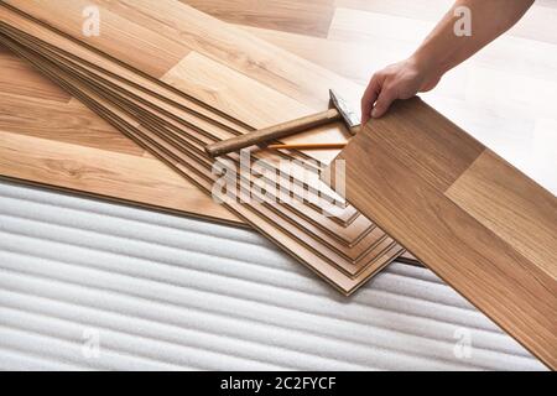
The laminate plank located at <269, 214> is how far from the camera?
1.62 meters
